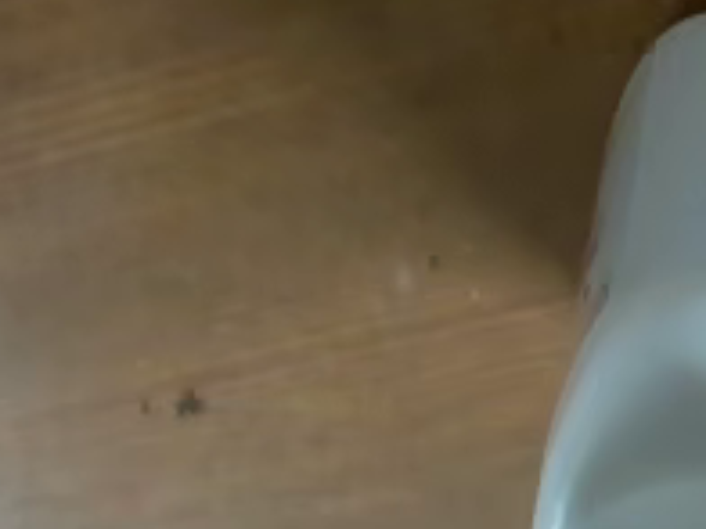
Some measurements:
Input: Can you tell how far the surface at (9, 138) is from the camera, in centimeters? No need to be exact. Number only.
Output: 21
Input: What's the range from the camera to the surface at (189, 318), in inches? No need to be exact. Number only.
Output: 9
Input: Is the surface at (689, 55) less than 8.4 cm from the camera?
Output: no
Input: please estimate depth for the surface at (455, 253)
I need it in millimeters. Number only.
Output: 198
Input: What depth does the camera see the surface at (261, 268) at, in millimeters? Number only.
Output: 208
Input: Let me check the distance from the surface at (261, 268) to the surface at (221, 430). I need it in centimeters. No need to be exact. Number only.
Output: 4
